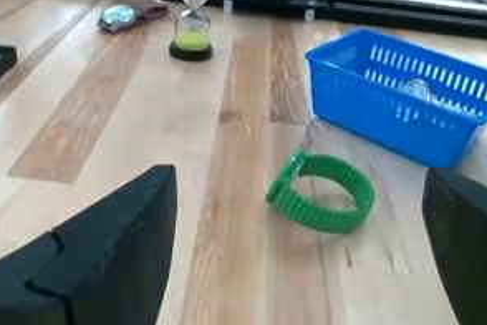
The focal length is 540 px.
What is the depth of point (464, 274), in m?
0.089
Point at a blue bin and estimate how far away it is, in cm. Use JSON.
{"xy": [461, 95], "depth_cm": 49.2}
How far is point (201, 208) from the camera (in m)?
0.354
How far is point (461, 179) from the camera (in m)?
0.097
